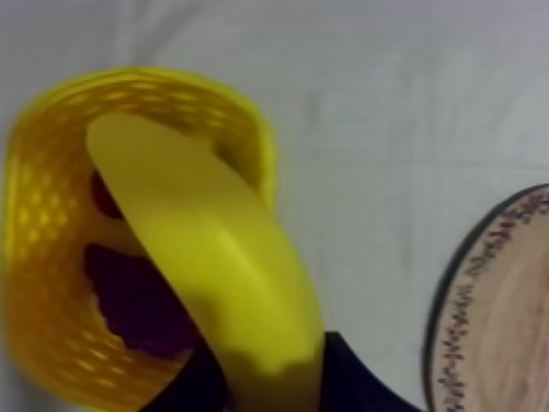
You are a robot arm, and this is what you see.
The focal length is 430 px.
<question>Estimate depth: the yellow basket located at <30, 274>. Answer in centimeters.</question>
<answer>28 centimeters</answer>
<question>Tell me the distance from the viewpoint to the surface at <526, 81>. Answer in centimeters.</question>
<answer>39 centimeters</answer>
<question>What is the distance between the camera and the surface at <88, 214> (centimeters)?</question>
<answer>33 centimeters</answer>
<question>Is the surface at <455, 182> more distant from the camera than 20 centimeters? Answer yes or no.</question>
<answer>Yes</answer>
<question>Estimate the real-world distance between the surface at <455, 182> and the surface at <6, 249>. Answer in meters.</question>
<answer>0.39 meters</answer>
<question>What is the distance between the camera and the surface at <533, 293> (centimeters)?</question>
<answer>39 centimeters</answer>
